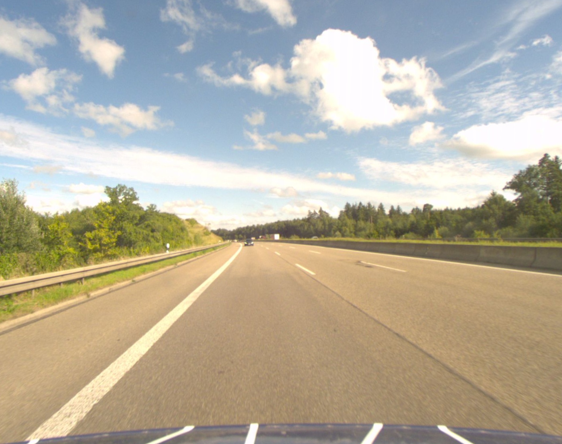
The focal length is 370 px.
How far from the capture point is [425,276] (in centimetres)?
1347

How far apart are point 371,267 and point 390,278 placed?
435cm

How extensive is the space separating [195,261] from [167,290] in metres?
14.7

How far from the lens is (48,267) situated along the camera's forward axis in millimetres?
35100

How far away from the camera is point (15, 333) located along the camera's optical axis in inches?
265

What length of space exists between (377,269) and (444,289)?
5813mm

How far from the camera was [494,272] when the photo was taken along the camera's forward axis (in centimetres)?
1414

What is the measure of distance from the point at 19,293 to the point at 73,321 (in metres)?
1.76

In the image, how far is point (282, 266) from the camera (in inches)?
763

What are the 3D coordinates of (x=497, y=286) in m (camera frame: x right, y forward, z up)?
(6.07, 10.79, -1.85)

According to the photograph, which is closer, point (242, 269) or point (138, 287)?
point (138, 287)

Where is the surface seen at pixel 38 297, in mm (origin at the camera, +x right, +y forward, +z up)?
(-6199, 8785, -1924)

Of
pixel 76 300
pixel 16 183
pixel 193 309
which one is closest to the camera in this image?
pixel 193 309

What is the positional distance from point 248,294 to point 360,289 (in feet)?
10.7

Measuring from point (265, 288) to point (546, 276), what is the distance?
30.0ft

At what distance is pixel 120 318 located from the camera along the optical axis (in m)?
7.67

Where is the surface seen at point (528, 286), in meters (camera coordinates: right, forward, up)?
(6.85, 10.72, -1.82)

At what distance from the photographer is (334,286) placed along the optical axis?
11314 millimetres

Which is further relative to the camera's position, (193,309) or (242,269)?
(242,269)

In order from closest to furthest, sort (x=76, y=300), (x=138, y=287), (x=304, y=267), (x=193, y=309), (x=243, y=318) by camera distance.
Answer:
(x=243, y=318) < (x=193, y=309) < (x=76, y=300) < (x=138, y=287) < (x=304, y=267)

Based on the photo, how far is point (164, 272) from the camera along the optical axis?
18.7m

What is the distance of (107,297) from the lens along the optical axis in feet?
35.9

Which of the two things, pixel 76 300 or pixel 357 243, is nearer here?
pixel 76 300
